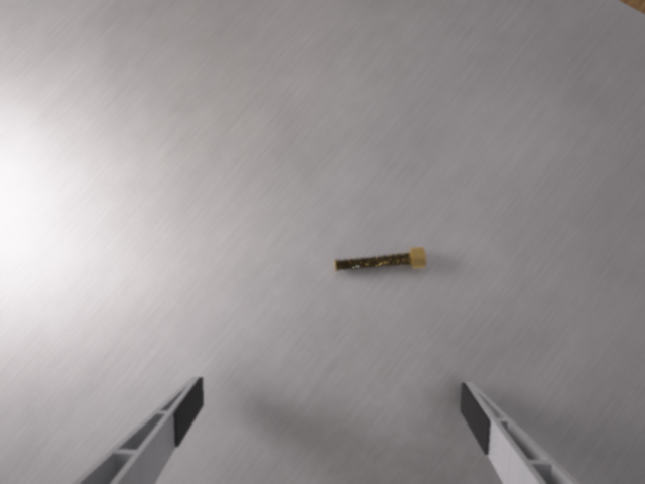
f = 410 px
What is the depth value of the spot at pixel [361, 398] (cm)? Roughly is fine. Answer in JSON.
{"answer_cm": 17}
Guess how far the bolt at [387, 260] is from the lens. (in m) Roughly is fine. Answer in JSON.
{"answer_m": 0.18}
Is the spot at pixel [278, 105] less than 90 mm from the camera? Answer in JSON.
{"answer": false}
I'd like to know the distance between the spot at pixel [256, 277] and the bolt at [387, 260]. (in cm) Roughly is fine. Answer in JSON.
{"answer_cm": 6}
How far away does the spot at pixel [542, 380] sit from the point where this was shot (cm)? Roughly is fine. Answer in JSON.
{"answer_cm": 17}
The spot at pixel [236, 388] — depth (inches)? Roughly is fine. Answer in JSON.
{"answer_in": 7}
